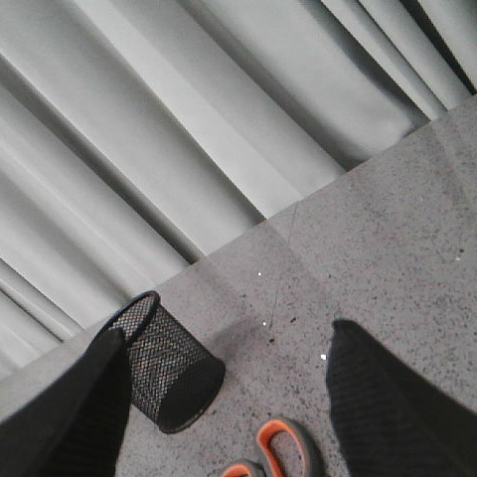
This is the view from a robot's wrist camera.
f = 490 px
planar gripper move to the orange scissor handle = Right 36 millimeters / down 182 millimeters
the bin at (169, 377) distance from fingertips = 307 millimeters
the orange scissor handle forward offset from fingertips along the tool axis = 156 millimeters
